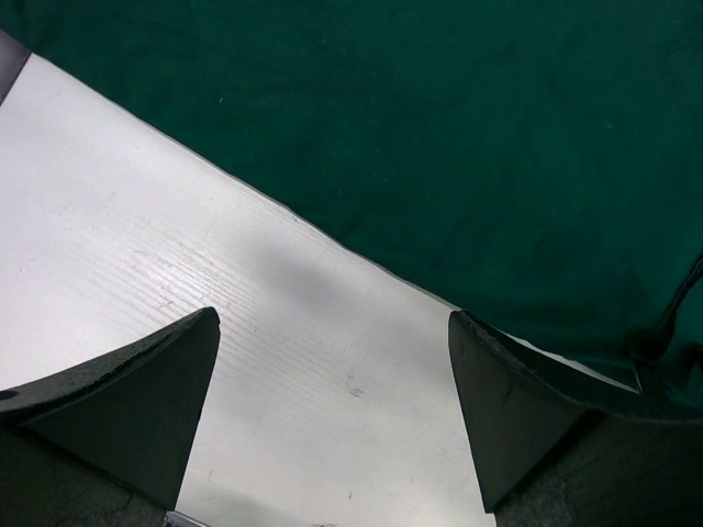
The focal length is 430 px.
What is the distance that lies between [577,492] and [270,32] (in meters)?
0.281

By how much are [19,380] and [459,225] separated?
0.988ft

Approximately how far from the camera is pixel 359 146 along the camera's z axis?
0.278m

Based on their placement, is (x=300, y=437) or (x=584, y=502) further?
(x=300, y=437)

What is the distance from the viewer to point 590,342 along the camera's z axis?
0.269m

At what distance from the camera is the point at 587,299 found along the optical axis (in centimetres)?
26.7

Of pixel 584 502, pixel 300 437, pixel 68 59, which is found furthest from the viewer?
pixel 300 437

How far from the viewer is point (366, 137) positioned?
0.277 metres

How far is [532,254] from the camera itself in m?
0.273

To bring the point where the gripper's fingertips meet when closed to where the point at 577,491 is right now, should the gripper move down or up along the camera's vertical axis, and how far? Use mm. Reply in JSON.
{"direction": "down", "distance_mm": 18}

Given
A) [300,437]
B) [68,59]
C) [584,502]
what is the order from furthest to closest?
[300,437] > [68,59] > [584,502]

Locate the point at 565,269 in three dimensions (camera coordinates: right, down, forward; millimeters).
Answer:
(135, 1, 269)

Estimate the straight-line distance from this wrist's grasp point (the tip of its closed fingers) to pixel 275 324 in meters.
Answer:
0.152

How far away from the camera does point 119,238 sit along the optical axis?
273mm

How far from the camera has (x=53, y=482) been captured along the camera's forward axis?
0.222ft

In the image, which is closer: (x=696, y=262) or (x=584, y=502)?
(x=584, y=502)

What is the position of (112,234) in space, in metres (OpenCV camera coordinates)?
(-0.150, -0.022, 0.272)

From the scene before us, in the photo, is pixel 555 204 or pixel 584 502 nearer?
pixel 584 502

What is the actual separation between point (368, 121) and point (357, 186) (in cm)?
4.2

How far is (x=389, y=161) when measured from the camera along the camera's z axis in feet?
0.917

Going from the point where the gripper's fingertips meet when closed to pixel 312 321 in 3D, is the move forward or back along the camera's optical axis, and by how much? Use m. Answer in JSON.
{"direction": "forward", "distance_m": 0.147}

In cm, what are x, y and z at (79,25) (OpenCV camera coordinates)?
(-15.9, -14.4, 25.2)

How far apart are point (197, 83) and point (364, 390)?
230 millimetres

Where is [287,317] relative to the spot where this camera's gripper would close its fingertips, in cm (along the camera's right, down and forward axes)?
(-3.7, 1.6, 14.4)

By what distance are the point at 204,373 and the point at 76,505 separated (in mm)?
61

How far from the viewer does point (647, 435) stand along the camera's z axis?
0.050 m

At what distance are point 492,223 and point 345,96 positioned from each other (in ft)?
0.407
